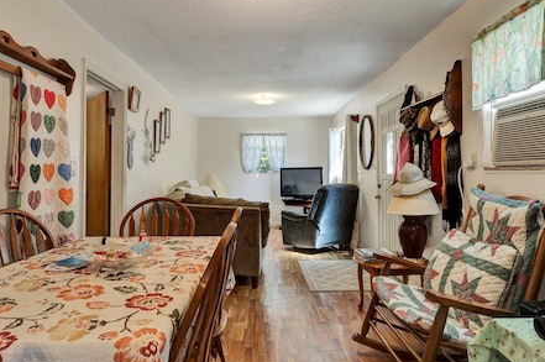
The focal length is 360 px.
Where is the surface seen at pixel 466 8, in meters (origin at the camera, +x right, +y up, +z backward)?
(1.28, 1.14, -2.40)

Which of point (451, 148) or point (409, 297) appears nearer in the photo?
point (409, 297)

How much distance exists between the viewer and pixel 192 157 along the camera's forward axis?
6.79 meters

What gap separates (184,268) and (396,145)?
289cm

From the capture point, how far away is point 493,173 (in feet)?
7.16

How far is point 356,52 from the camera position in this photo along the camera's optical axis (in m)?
3.37

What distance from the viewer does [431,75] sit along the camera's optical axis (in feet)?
9.44

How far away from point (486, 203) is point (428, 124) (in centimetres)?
99

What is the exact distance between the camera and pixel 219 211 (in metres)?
3.52

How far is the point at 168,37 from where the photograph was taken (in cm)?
298

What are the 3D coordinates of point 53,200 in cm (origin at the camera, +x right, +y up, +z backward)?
(-130, -12, -215)

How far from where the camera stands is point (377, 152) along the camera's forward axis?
431 cm

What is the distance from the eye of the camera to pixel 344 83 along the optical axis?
14.9ft

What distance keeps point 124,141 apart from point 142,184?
0.70 metres

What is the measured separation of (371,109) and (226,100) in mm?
2265

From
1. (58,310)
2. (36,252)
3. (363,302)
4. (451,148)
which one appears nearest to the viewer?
(58,310)

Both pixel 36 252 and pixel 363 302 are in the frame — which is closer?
pixel 36 252

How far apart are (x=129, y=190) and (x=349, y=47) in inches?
96.8

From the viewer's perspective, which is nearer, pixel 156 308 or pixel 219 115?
pixel 156 308

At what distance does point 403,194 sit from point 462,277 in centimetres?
85

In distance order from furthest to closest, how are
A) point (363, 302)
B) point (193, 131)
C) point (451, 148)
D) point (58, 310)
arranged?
1. point (193, 131)
2. point (363, 302)
3. point (451, 148)
4. point (58, 310)

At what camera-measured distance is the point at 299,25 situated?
2.73 m

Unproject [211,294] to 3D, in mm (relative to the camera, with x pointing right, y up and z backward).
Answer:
(-181, -339, -1087)
